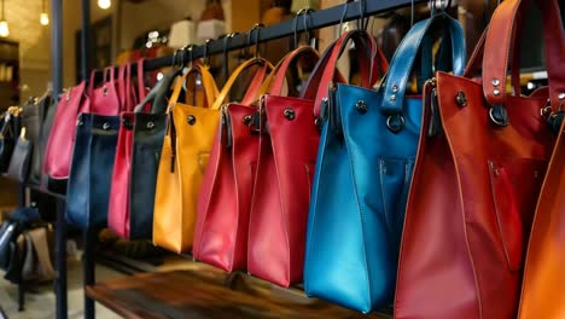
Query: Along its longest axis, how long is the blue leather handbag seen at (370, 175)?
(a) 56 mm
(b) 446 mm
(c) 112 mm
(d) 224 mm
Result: (b) 446 mm
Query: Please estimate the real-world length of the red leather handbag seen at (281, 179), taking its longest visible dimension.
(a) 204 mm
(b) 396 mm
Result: (b) 396 mm
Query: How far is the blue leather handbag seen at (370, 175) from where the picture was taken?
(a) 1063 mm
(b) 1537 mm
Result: (a) 1063 mm
